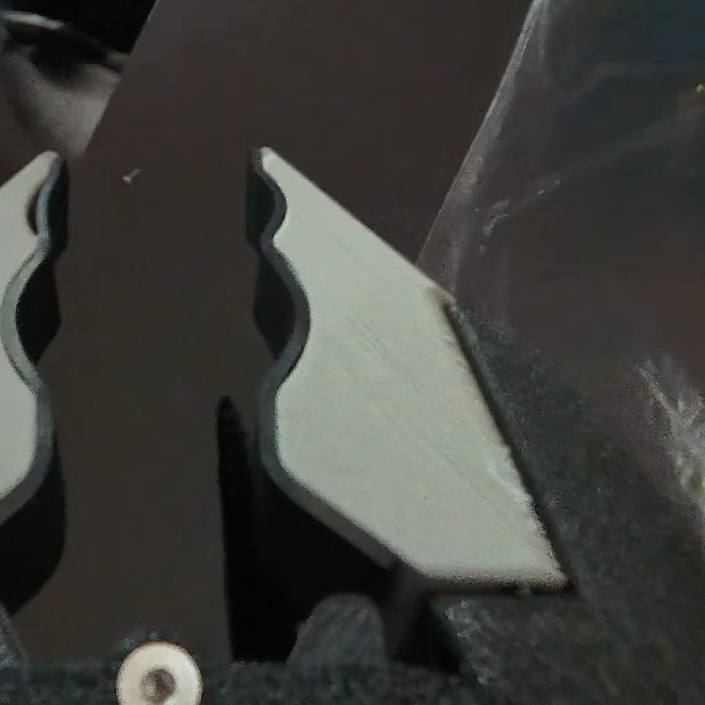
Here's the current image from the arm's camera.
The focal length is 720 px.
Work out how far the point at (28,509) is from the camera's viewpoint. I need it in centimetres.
It's 6.7cm away.
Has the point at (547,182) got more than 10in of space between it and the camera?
No.
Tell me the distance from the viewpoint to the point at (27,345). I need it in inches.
Close to 3.6in.
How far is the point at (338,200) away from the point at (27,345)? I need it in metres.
My estimate is 0.122m.
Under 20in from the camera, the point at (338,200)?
Yes.
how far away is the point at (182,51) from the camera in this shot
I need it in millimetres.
202mm from the camera.
